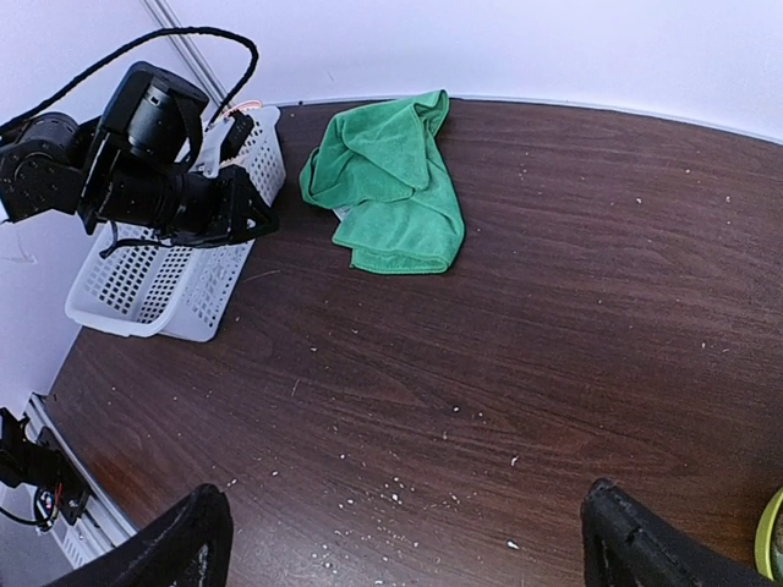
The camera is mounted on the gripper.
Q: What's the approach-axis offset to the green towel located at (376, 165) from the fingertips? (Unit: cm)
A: About 43.8 centimeters along the axis.
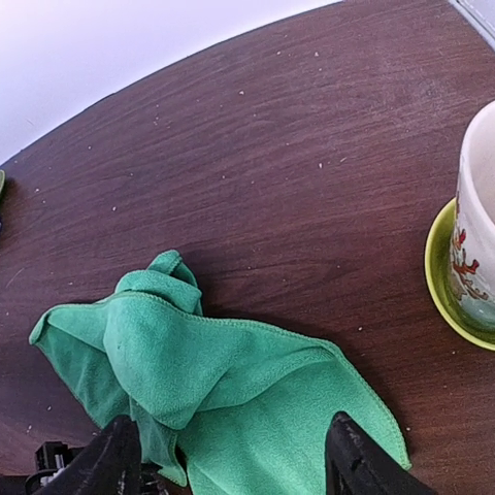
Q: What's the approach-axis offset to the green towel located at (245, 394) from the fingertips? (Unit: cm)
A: About 11.6 centimeters along the axis.
